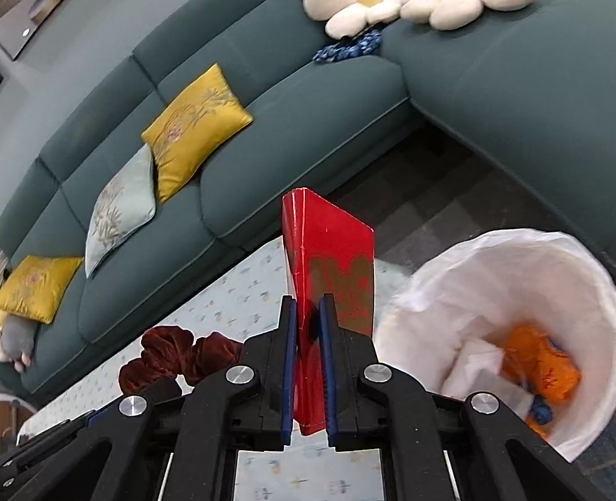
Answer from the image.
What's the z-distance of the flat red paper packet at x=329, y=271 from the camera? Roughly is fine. 0.13 m
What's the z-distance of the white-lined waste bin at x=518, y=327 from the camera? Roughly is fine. 0.40 m
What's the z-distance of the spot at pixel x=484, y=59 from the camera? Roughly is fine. 0.58 m
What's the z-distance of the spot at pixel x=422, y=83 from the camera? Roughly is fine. 0.75 m
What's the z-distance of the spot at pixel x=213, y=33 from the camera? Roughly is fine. 1.20 m
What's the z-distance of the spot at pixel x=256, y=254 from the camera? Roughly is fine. 0.59 m
